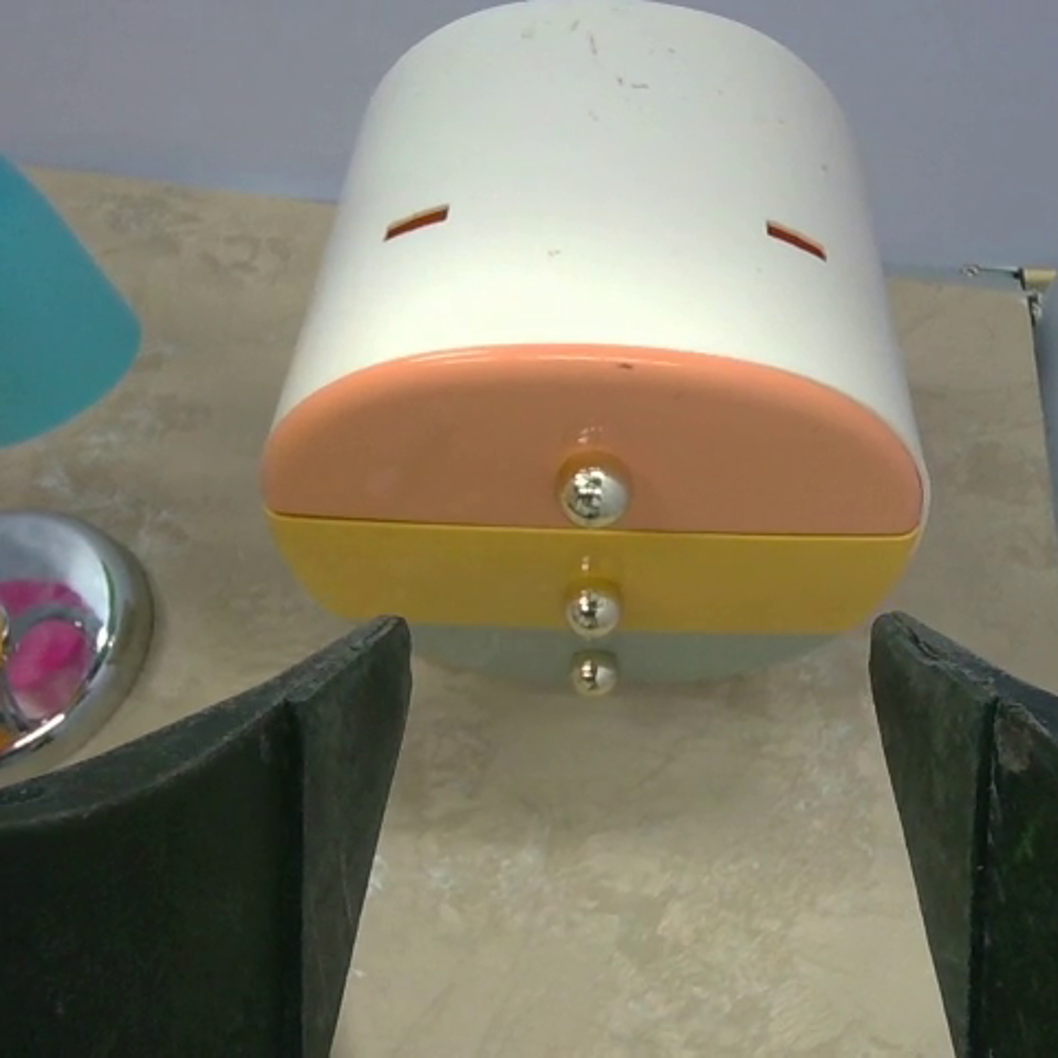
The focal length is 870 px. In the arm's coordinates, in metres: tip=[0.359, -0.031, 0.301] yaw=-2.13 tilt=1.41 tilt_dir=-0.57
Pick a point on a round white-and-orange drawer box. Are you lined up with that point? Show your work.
Round white-and-orange drawer box: at (594, 435)
Going straight down, the gripper lands at: (613, 885)
Gap right in the picture ≈ -0.009 m
Gap up in the picture ≈ 0.086 m
Picture right, in the arm's axes = (cos(yaw), sin(yaw)) = (cos(-2.13), sin(-2.13)) = (-0.531, -0.848)
Picture up, in the arm's axes = (-sin(yaw), cos(yaw)) = (0.848, -0.531)
Move = gap right × picture right + gap up × picture up = -0.009 × (-0.531, -0.848) + 0.086 × (0.848, -0.531) = (0.078, -0.038) m
Target = tip + move = (0.359, -0.031) + (0.078, -0.038) = (0.437, -0.069) m
Distance to move = √(0.078² + (-0.038)²) = 0.087 m
Lined up (within 0.02 m)? 0.087 ≥ 0.02, so no
